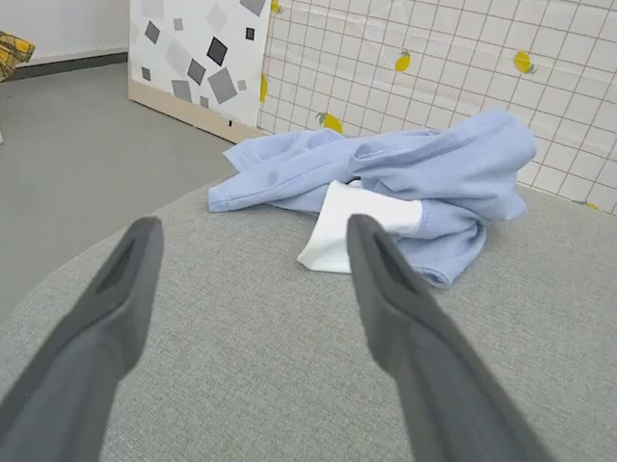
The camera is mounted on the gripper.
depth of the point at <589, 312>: 14.5 inches
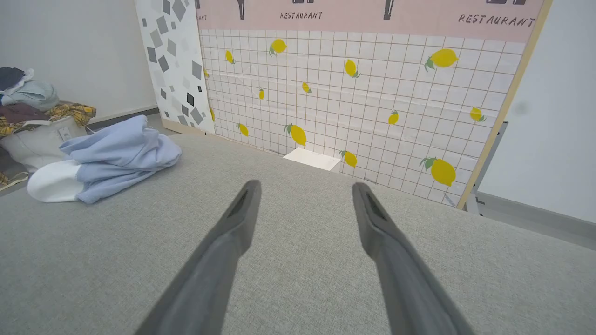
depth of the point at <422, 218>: 13.0 inches
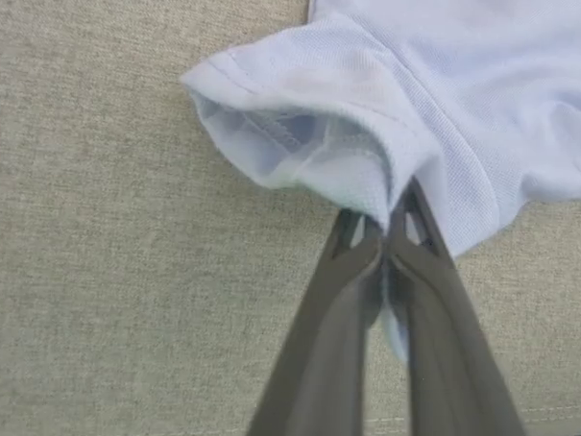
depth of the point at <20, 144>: 6.6 inches
